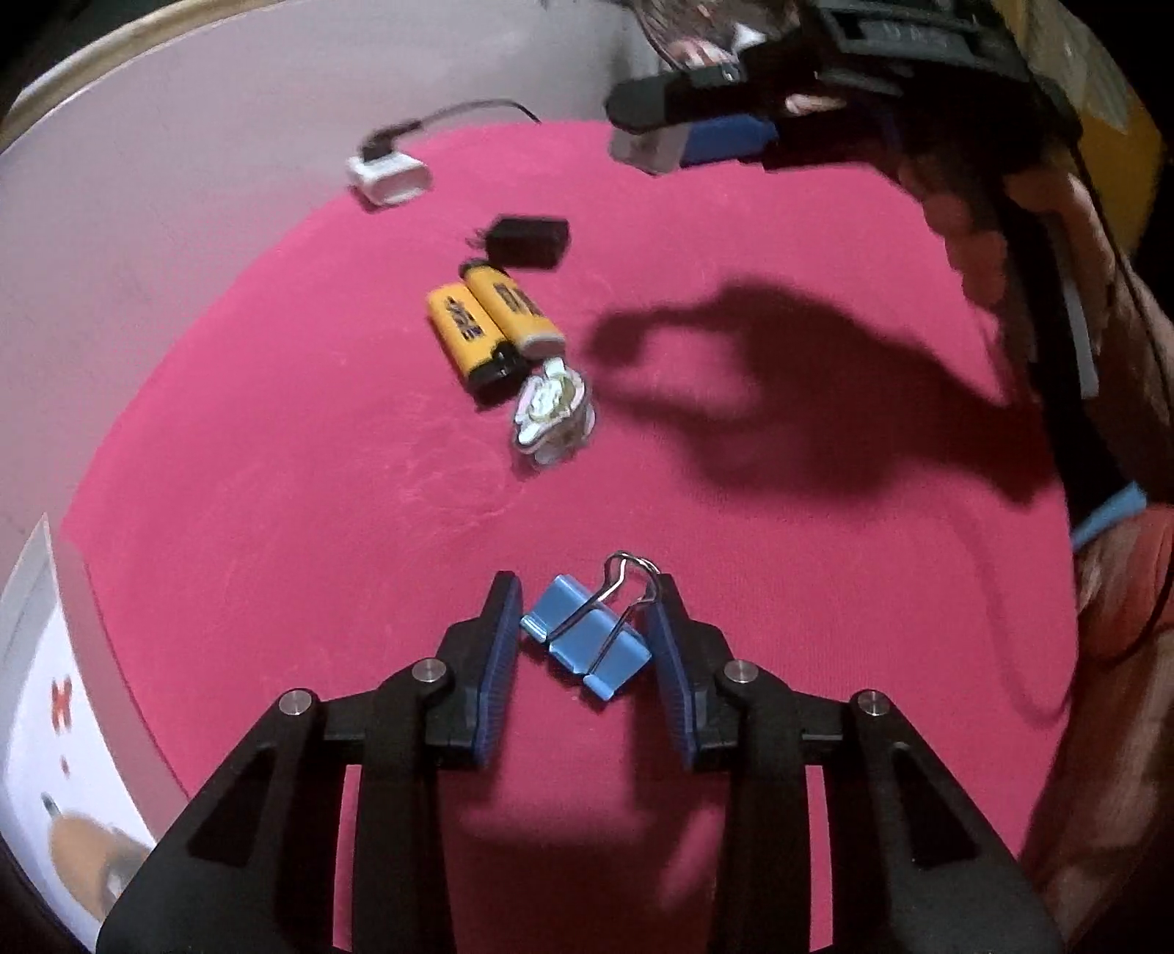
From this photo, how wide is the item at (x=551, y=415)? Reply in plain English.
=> The width across the item at (x=551, y=415) works out to 31 mm.
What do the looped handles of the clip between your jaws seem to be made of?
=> They seem to be made of shiny metal wire.
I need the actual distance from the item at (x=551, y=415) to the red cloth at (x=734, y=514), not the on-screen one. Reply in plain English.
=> The estimated distance from the red cloth at (x=734, y=514) to the item at (x=551, y=415) is 72 mm.
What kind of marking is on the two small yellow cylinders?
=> They have dark printed lettering on their sides.
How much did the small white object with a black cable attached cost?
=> I can't tell its price from the photo.
